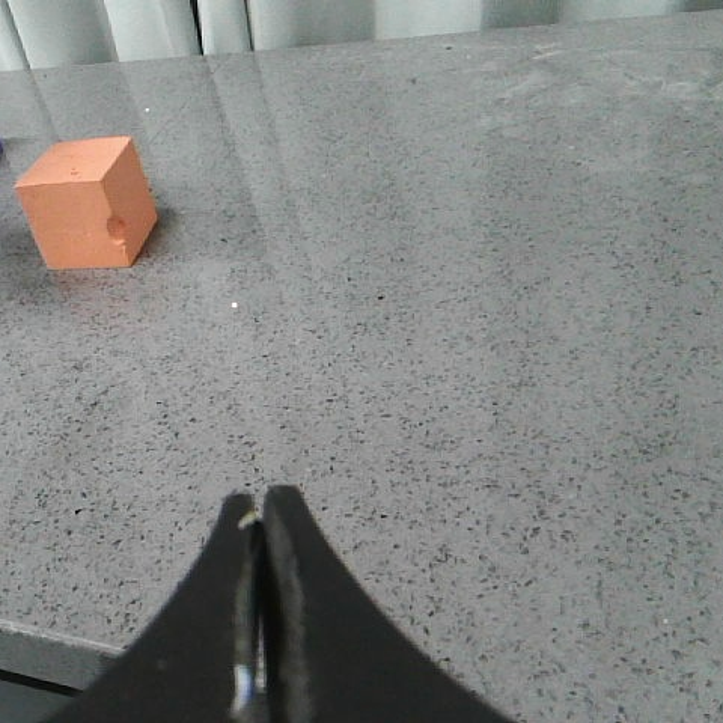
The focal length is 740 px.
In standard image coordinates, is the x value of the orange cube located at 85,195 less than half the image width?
yes
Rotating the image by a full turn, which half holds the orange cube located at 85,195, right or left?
left
